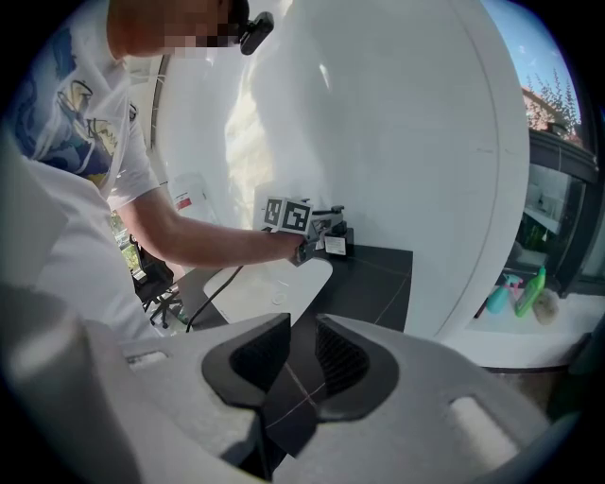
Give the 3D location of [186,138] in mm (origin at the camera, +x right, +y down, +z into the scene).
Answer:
(-863, -775, 732)

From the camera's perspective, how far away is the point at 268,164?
0.489 m

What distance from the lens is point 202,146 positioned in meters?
0.665

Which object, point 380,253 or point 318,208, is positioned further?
point 318,208

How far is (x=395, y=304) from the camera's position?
23.7cm

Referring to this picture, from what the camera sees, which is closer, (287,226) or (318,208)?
(287,226)

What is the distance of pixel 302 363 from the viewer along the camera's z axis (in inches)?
7.39

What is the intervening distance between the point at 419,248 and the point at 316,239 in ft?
0.975

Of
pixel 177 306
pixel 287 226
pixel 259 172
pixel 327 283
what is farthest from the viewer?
pixel 177 306

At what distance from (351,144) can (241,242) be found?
0.354m

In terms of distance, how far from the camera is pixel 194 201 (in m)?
0.858

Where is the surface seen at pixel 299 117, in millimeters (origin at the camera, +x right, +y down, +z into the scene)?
(-14, -372, 342)

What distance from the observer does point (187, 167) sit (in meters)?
0.932

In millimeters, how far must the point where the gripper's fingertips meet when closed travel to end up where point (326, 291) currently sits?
233

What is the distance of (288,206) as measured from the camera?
271mm

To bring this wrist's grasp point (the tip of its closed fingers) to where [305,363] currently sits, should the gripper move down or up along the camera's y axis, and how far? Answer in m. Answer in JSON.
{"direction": "down", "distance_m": 0.136}

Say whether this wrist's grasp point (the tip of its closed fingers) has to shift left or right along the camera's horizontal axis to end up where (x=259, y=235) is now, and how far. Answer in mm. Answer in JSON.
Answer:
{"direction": "left", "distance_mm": 82}

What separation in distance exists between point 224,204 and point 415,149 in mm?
956

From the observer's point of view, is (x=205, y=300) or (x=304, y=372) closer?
(x=304, y=372)

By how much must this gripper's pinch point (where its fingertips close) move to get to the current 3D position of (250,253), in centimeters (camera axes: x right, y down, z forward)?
(-9.6, -3.3, 16.2)

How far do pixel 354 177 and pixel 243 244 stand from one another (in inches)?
12.87

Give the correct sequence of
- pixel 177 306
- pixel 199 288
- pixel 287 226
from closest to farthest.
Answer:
pixel 287 226 < pixel 199 288 < pixel 177 306

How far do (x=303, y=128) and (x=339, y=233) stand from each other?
331mm

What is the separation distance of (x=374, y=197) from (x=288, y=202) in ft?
0.787

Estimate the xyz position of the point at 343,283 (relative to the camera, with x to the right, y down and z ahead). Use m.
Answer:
(0.096, 0.095, 0.331)

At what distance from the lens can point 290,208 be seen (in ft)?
0.897

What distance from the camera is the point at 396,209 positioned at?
0.333 meters
